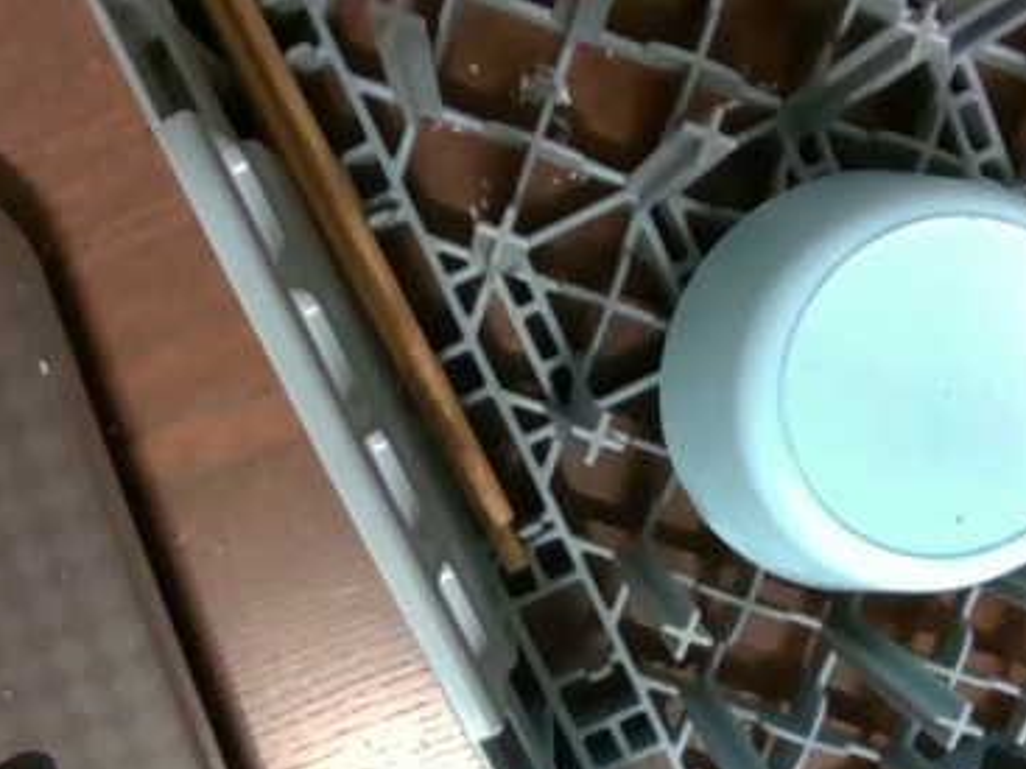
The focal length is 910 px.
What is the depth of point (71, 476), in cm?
30.5
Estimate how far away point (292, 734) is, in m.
0.324
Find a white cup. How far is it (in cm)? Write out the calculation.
Location: (896, 384)
Endpoints: (898, 174), (898, 591)
Apparent span = 591 - 174 = 417 px
Actual span: about 10.0 cm
Distance from the camera = focal length * actual span / apparent span = 910 * 10.0 / 417 = 21.8 cm
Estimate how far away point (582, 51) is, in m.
0.287
